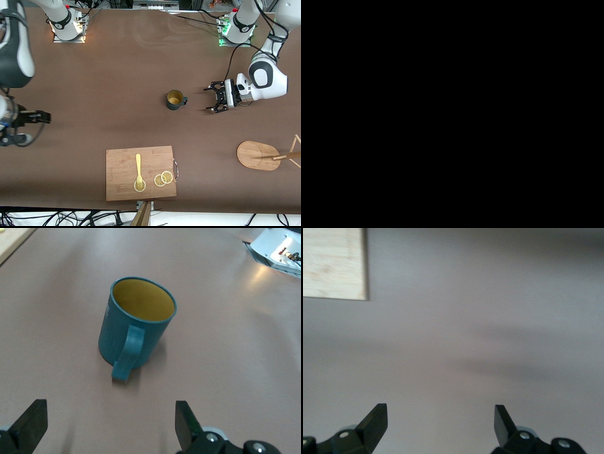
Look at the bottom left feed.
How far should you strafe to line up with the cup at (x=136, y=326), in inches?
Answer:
Right by 0.8 in
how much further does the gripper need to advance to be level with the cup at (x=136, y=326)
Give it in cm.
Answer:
About 6.5 cm
